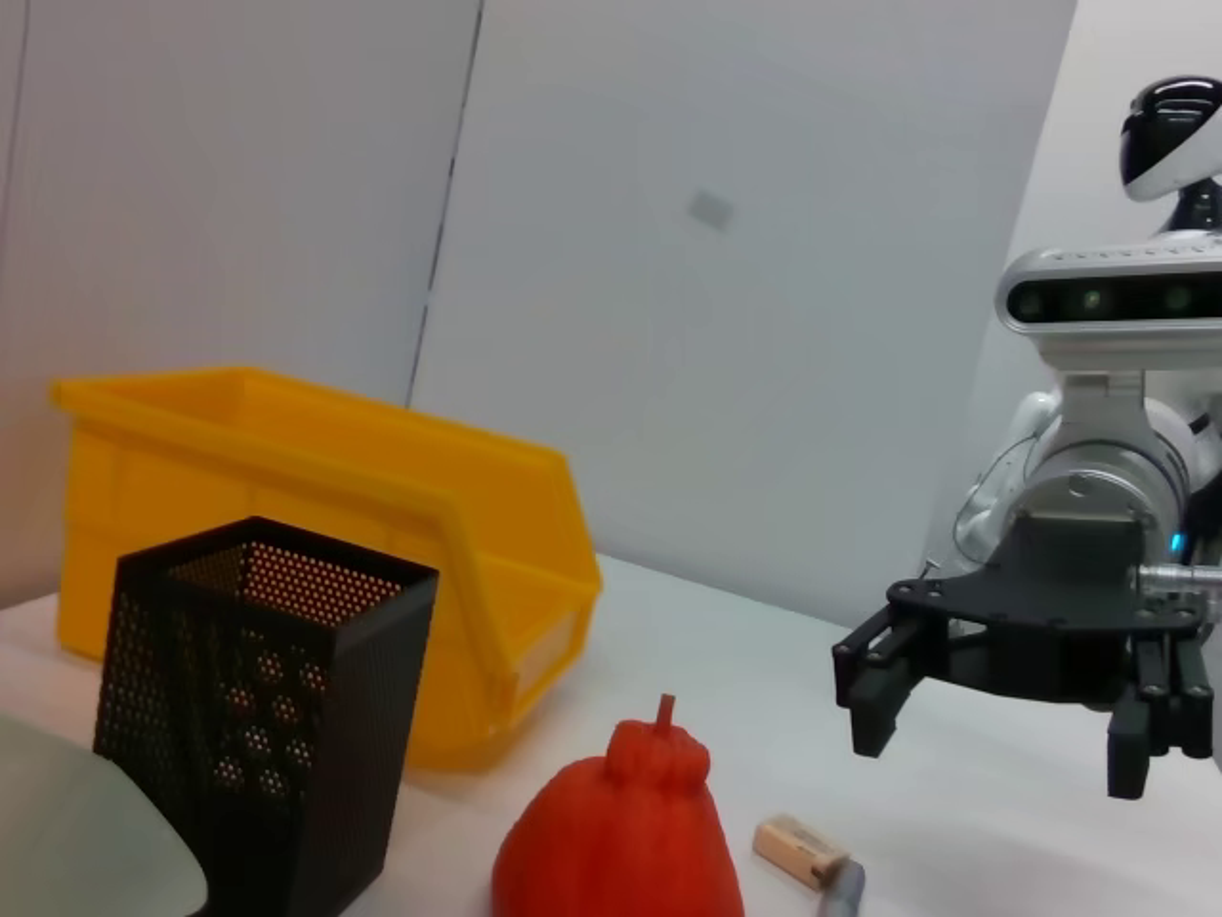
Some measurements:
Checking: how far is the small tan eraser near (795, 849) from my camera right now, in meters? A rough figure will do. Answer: 0.46 m from the camera.
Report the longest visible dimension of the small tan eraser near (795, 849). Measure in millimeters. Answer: Roughly 34 mm at its longest.
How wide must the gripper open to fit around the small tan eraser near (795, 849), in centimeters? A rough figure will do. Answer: Around 2 cm, I'd say.
